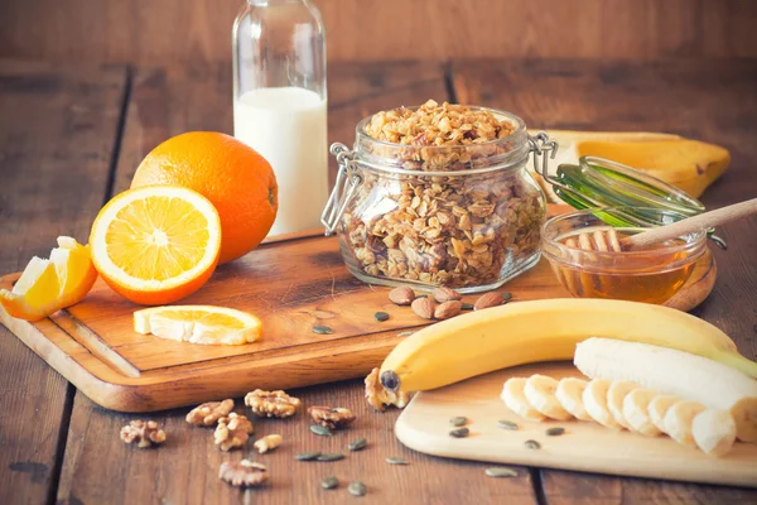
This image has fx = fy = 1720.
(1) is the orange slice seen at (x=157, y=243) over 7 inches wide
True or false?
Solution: false
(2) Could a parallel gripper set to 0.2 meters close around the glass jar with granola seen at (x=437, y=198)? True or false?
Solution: true
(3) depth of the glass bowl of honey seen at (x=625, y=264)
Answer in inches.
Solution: 36.9 inches
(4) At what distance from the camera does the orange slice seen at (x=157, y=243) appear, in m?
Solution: 0.951 meters
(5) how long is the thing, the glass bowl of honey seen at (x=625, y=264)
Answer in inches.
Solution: 3.3 inches
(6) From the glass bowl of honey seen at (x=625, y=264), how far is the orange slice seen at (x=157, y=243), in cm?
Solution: 25.7 centimeters
